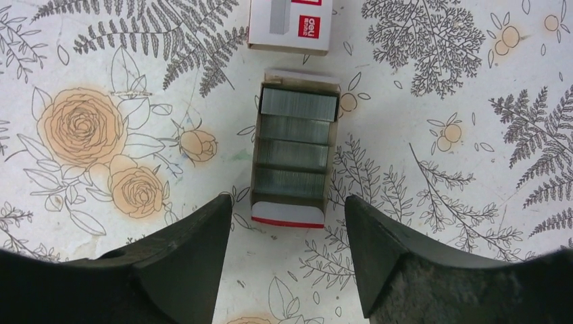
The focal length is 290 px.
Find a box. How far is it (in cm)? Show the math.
Pixel: (289, 23)
Edge pixels: (249, 21), (330, 28)
Size in pixels = √((330 − 249)² + (28 − 21)²) = 81 px
Physical size ≈ 3.8 cm
Depth = focal length × physical size ÷ size in pixels = 290 × 3.8 ÷ 81 = 13.6 cm
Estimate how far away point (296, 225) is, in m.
0.148
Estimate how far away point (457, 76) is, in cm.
15.6
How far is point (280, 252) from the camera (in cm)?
15.9
